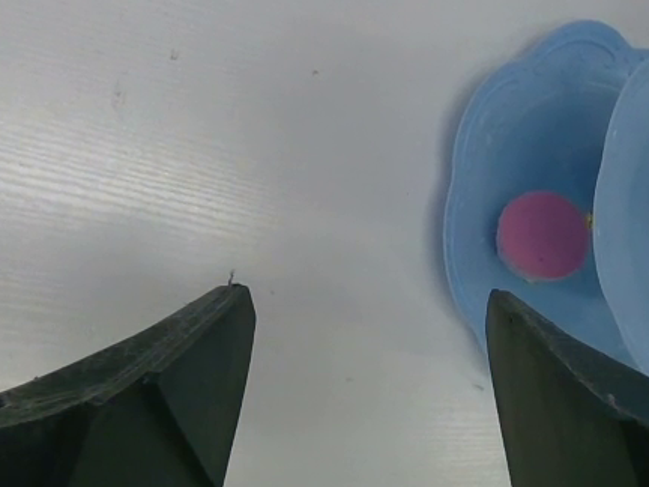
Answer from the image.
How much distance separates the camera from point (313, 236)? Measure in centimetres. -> I'd estimate 33.6 centimetres.
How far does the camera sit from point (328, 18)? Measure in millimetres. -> The depth is 334 millimetres.
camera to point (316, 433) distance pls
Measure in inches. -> Approximately 13.4 inches.
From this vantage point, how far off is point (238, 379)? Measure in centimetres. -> 13.9 centimetres from the camera.
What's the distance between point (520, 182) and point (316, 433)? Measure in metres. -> The distance is about 0.199 metres.
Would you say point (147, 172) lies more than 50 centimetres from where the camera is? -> Nope
